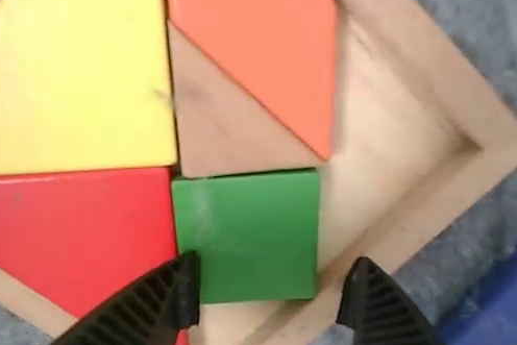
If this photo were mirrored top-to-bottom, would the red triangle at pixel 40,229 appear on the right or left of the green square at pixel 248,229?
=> Left.
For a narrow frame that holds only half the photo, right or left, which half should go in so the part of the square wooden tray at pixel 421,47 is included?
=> Right.
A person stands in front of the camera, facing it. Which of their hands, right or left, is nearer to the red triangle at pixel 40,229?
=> Right.
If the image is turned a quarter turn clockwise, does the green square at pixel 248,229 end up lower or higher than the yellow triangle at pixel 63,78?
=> Lower.
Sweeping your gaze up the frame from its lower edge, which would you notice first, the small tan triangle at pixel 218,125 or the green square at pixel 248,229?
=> The green square.
